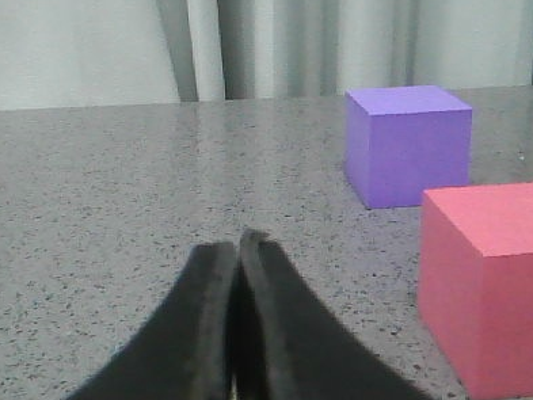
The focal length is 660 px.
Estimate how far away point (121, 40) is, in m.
0.64
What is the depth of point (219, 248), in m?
0.11
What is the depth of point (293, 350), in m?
0.08
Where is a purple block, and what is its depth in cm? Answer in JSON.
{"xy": [410, 133], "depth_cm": 38.8}
